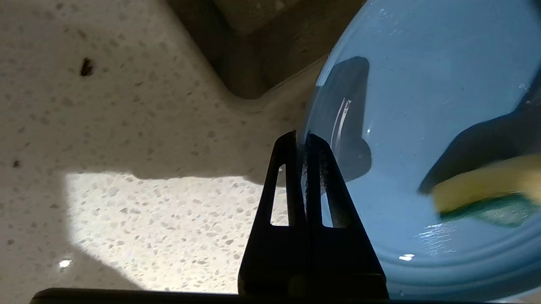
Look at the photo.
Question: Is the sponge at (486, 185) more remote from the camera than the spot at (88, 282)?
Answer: no

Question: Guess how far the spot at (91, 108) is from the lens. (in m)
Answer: 0.120 metres

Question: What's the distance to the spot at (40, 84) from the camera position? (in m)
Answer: 0.112 metres

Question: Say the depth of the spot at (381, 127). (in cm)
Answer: 13.8 centimetres

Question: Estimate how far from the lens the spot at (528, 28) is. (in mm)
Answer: 123 millimetres

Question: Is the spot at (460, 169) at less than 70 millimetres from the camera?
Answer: no

